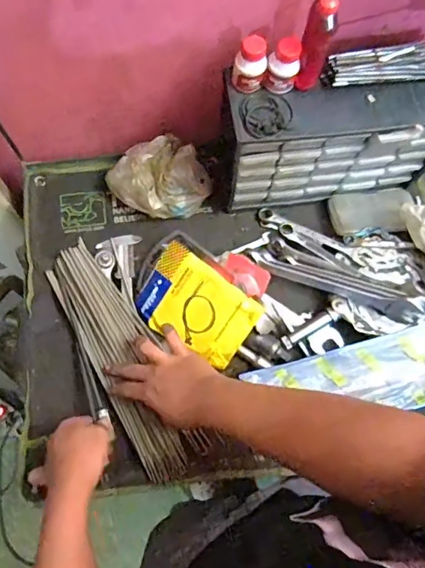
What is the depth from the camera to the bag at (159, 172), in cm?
76.5
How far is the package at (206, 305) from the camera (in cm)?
69.3
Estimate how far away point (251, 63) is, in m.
0.579
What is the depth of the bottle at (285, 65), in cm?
59.1
